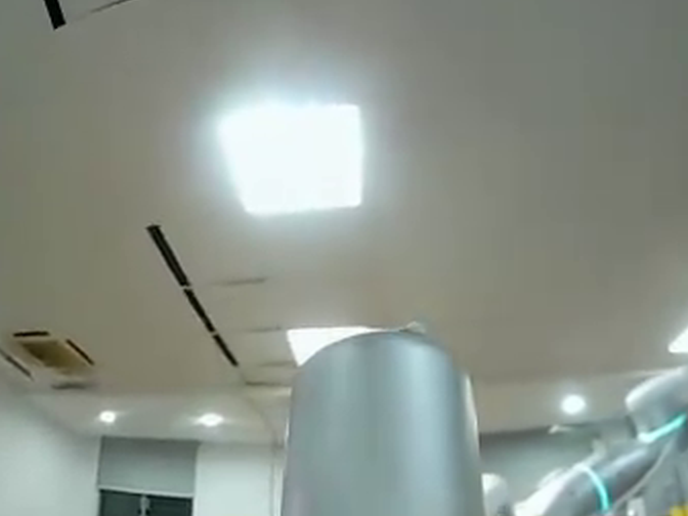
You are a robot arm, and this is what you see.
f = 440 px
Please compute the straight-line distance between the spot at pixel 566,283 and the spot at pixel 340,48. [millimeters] That's roughly 2121 mm.
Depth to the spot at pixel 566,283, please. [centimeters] The spot at pixel 566,283 sits about 267.6 cm away.
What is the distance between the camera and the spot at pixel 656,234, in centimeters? About 224.0 cm.
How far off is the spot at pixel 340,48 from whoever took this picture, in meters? I'd estimate 1.566 m.
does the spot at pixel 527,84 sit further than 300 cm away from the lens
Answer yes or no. no
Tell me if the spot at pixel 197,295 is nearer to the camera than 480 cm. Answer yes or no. yes
